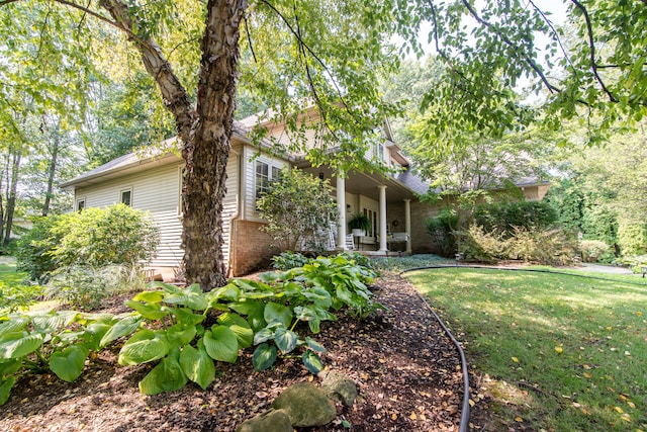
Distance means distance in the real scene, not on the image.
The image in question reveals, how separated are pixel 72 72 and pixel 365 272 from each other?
5195 mm

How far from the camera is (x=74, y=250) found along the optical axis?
20.5 feet

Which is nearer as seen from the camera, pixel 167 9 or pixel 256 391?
pixel 256 391

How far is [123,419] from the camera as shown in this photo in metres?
1.64

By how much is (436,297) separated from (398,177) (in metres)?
10.9

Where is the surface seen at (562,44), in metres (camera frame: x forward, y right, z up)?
(2.62, 2.12, 1.52)

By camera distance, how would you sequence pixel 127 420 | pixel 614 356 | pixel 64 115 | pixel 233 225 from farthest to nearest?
pixel 233 225
pixel 64 115
pixel 614 356
pixel 127 420

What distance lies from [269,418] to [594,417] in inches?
81.8

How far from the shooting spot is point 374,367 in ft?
7.51

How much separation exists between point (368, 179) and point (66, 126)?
8.21m

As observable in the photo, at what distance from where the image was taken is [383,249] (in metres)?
11.4

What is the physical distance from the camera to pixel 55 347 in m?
2.17

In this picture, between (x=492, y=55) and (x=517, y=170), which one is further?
(x=517, y=170)

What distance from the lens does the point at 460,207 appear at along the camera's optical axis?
12328 millimetres

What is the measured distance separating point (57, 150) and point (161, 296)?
22434 millimetres

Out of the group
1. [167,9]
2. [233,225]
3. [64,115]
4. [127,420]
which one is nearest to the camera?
[127,420]

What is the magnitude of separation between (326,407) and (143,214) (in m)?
7.68

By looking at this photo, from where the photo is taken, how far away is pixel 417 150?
1134 cm

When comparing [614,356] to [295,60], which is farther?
[295,60]

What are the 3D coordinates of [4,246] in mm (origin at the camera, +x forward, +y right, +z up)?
(18031, -19461, -1851)

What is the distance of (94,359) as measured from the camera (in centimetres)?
229

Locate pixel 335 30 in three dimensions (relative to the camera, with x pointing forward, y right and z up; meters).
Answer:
(5.46, 0.21, 3.42)

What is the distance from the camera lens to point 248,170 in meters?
7.92
